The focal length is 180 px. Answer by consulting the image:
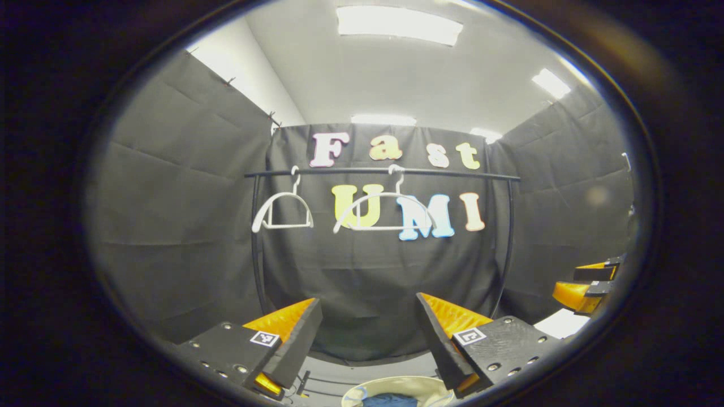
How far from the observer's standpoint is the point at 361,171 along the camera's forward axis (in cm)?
49.8

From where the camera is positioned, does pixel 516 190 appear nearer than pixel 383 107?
Yes

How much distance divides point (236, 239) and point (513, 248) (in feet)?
5.593

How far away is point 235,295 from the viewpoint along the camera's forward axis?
0.700 meters

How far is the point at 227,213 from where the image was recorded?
0.805 metres

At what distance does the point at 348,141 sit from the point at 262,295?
1186mm

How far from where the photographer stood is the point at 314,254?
98.0 cm

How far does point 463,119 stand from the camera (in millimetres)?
2291

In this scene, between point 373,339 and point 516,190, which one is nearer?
point 373,339

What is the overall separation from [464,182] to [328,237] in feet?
3.084

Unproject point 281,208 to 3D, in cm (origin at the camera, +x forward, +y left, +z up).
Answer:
(105.9, 50.0, -1.5)

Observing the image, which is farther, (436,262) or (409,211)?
(409,211)

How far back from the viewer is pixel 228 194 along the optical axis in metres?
0.821

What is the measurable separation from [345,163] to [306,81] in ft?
6.001

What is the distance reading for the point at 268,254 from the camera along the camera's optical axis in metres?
0.977

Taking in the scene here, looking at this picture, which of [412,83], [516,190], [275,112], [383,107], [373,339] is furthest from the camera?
[383,107]

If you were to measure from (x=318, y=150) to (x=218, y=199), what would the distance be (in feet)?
2.530

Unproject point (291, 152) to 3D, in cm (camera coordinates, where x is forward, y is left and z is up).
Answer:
(119.7, 51.1, 44.6)

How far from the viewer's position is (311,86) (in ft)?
6.344

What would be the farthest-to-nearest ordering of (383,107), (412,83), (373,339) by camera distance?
1. (383,107)
2. (412,83)
3. (373,339)

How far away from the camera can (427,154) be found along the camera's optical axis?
1.142 meters

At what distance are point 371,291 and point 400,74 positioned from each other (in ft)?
8.433

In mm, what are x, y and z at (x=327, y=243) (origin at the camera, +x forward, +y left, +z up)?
(996, 193, -240)
